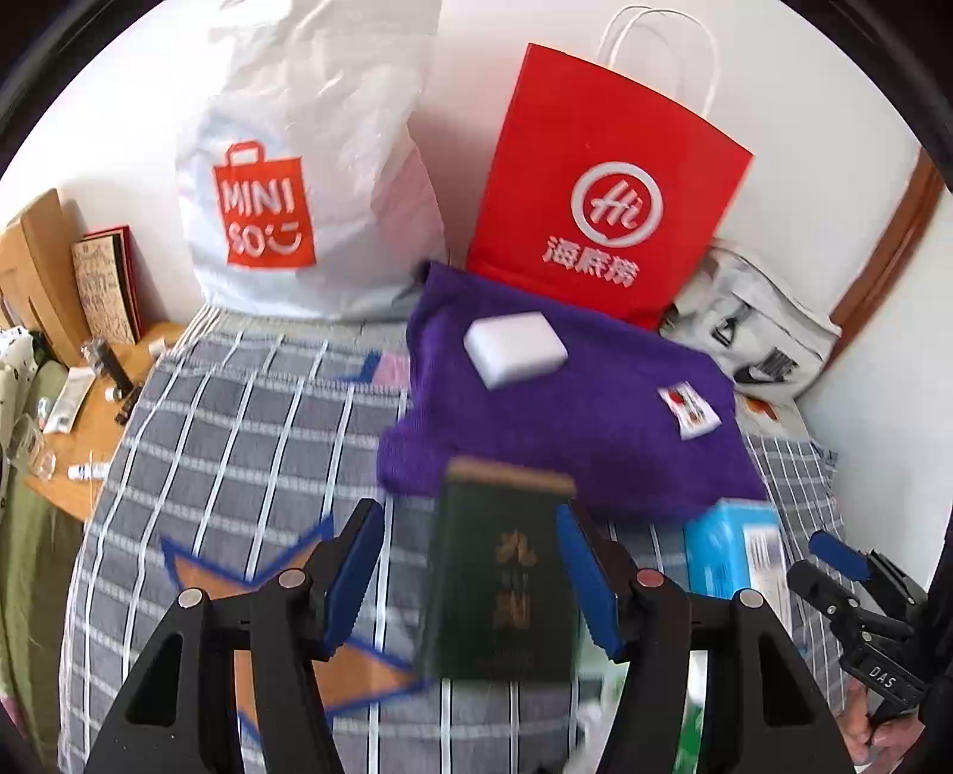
narrower than 4 inches, the white sponge block at pixel (516,349)?
Yes.
Camera-wise, the blue box at pixel (736,554) or the purple towel at pixel (572,417), which is closer?
The blue box.
Which has the lower depth value, the small white packet at pixel (688,411) or the white sponge block at pixel (516,349)?
The white sponge block.
Say which is nearer to the lens: the red paper bag at pixel (602,179) or the dark green box at pixel (507,578).
The dark green box.
how far away is the white MINISO bag at pixel (298,179) from the camera in this shot
Roughly is fine.
About 7 inches.
